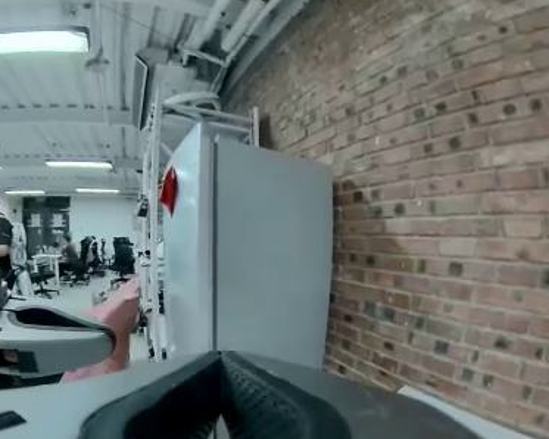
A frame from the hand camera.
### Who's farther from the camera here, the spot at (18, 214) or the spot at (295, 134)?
The spot at (18, 214)

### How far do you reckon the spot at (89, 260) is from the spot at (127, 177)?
193.1 cm

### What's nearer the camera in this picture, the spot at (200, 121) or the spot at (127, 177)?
The spot at (200, 121)

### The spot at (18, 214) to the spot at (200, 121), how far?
497.8 cm

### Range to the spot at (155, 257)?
94.2 cm

